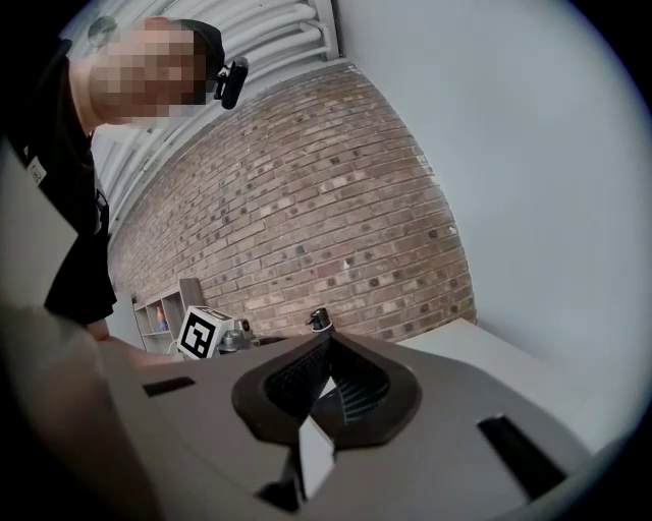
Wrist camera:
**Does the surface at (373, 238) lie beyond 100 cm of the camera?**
No

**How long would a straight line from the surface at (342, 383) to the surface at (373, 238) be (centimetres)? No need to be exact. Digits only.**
59

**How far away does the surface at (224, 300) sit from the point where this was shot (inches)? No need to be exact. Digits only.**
29

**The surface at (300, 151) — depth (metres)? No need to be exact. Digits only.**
0.68

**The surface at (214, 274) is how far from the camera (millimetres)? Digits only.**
740

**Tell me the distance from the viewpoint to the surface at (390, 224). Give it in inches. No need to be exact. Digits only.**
24

